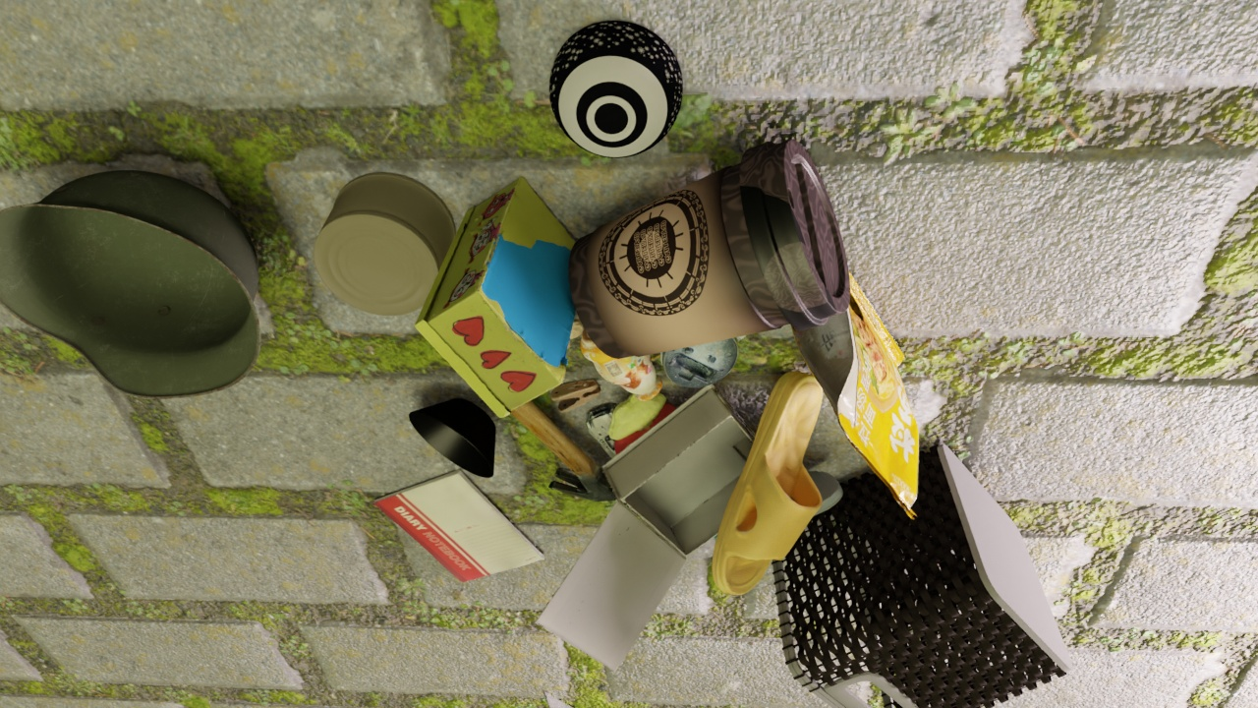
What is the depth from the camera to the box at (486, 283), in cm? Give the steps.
Opposite edges: (449, 248), (565, 377)
Physical span across the line of sight ~ 16.1 cm
Span in the image = sqrt((565 - 449)**2 + (377 - 248)**2) = 173 px
Focal length ~ 900 px
Depth = focal length * physical span / span in the image = 900 * 16.1 / 173 = 83.8 cm
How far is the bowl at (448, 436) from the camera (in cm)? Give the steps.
Opposite edges: (410, 413), (493, 475)
Physical span across the line of sight ~ 12.6 cm
Span in the image = sqrt((493 - 410)**2 + (475 - 413)**2) = 104 px
Depth = focal length * physical span / span in the image = 900 * 12.6 / 104 = 109.0 cm
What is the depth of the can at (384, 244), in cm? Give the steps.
Opposite edges: (416, 180), (353, 308)
Physical span across the line of sight ~ 14.4 cm
Span in the image = sqrt((416 - 353)**2 + (308 - 180)**2) = 143 px
Depth = focal length * physical span / span in the image = 900 * 14.4 / 143 = 90.6 cm
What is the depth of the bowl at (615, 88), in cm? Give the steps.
Opposite edges: (615, 20), (615, 158)
Physical span across the line of sight ~ 12.1 cm
Span in the image = 158 - 20 = 138 px
Depth = focal length * physical span / span in the image = 900 * 12.1 / 138 = 78.9 cm
